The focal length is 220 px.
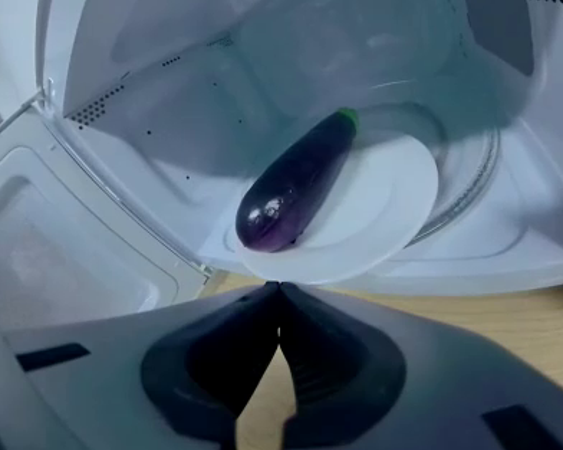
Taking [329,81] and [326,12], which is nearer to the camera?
[326,12]

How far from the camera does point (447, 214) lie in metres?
0.111

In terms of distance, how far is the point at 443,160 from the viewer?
133 millimetres

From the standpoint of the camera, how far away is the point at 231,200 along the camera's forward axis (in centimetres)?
25.5

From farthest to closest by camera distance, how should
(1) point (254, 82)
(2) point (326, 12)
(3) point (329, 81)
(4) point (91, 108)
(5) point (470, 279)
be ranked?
(1) point (254, 82)
(3) point (329, 81)
(2) point (326, 12)
(4) point (91, 108)
(5) point (470, 279)

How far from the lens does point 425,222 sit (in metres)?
0.116

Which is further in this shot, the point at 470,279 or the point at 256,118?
the point at 256,118

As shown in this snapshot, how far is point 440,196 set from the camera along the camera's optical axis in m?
0.120

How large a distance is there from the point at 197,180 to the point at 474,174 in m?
0.255

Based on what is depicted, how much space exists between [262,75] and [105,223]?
0.285 meters

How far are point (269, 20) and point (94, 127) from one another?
0.248 m

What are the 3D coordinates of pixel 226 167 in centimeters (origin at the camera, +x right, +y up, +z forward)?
(-7.1, 7.2, 26.6)

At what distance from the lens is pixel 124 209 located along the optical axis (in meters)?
0.168

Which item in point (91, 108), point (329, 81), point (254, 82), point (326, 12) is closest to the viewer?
point (91, 108)

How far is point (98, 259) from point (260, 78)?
31.3 centimetres

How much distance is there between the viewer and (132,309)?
0.189 metres

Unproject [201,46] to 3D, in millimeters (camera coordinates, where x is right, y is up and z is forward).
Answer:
(-104, 222, 207)

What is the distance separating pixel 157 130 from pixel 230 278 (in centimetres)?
18.0

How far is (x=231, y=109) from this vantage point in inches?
10.69

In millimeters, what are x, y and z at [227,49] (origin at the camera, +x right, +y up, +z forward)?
(-79, 248, 241)

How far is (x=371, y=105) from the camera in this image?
224 mm

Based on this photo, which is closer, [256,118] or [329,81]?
[329,81]

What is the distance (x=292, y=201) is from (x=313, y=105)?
221 mm
